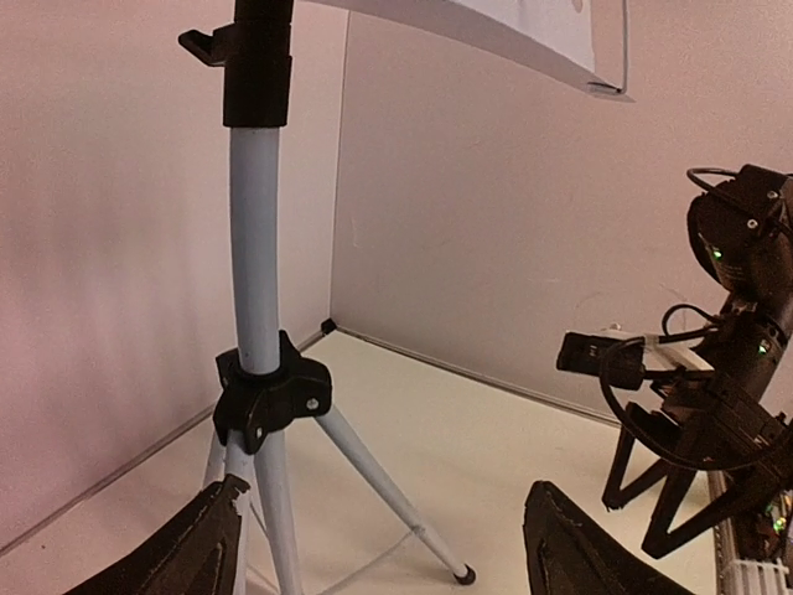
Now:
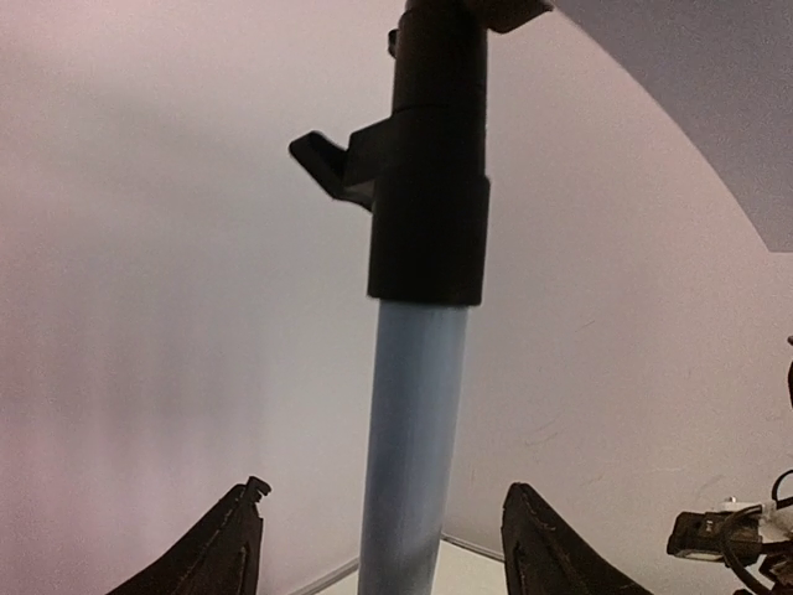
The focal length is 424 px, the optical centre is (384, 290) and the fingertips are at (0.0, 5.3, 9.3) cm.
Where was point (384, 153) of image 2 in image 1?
[231, 43]
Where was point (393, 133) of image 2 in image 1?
[235, 32]
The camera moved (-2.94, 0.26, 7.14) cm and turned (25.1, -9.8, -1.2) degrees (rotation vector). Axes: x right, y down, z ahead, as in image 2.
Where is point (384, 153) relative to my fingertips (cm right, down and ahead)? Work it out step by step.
Match in image 1: (231, 43)
Lens distortion: too large to triangulate
Depth by eye ≈ 8.5 cm
Right of the camera = (x - centre x) * depth / focal length = (384 - 384) * 8.5 / 424 = 0.0 cm
Down from the camera = (y - centre y) * depth / focal length = (153 - 290) * 8.5 / 424 = -2.7 cm
Offset = (right, down, depth) - fingertips = (0.0, -2.7, 8.5) - (0.0, 5.3, 9.3) = (0.0, -8.0, -0.8) cm
Would closing now pinch that exact spot? no
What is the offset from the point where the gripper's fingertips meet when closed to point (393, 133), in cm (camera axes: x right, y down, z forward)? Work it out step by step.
Match in image 1: (235, 32)
Lens distortion: too large to triangulate
Depth by eye ≈ 8.3 cm
Right of the camera = (x - centre x) * depth / focal length = (393 - 384) * 8.3 / 424 = 0.2 cm
Down from the camera = (y - centre y) * depth / focal length = (133 - 290) * 8.3 / 424 = -3.1 cm
Offset = (right, down, depth) - fingertips = (0.2, -3.1, 8.3) - (0.0, 5.3, 9.3) = (0.2, -8.4, -1.0) cm
Would closing now pinch that exact spot? no
